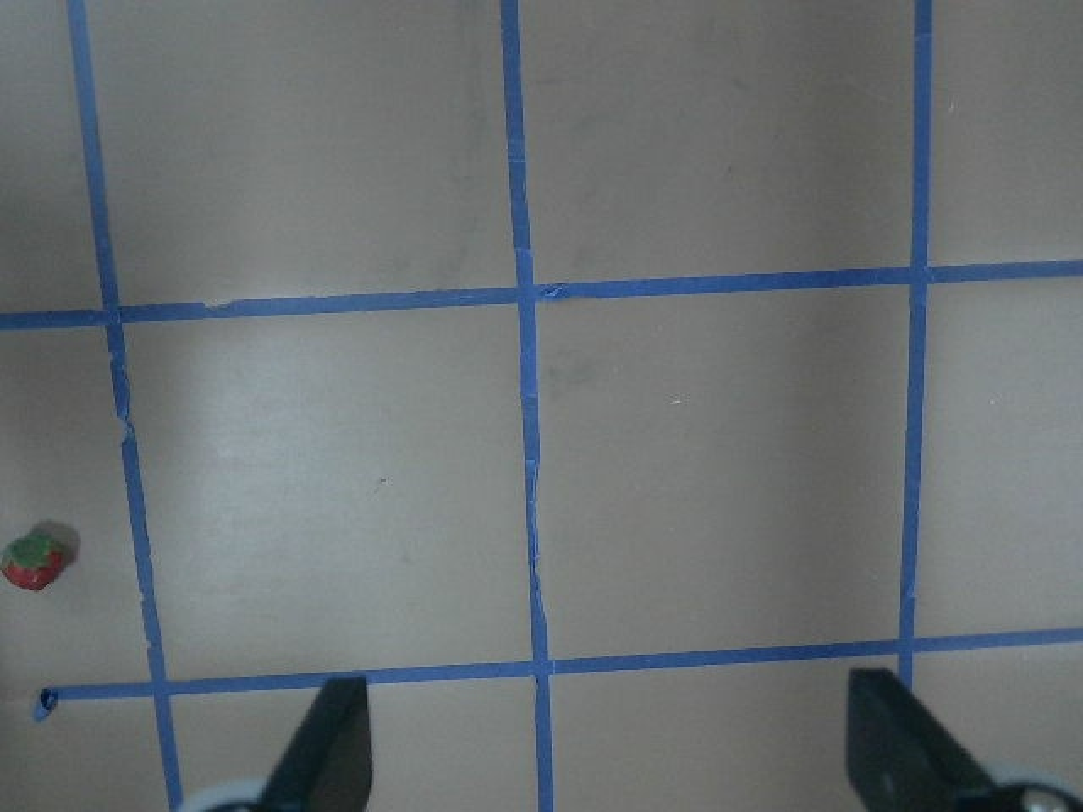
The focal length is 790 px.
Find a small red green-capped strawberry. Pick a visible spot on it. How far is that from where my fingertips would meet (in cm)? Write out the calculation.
Where the fingertips would meet: at (603, 691), depth ≈ 16.0 cm
Small red green-capped strawberry: at (31, 562), depth ≈ 46.4 cm
Ahead = object depth − fingertip depth = 46.4 − 16.0 = 30.4 cm
Right of the fingertips ≈ -31.6 cm
Down from the fingertips ≈ 3.4 cm
Straight-line distance = √(ahead² + right² + down²) = √(30.4² + (-31.6)² + 3.4²) = 44.0 cm
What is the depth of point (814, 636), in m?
0.508
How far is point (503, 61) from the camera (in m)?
0.444
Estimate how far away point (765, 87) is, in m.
0.450
